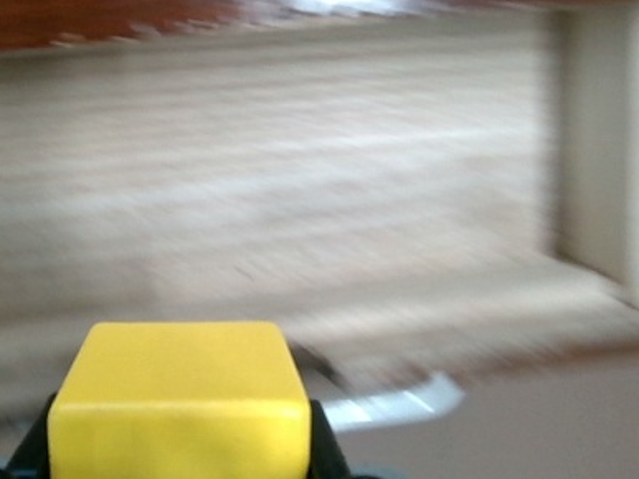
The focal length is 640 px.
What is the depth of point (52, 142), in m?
0.269
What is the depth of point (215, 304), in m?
0.284
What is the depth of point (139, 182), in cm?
27.5
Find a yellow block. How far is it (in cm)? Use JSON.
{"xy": [180, 420], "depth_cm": 12.4}
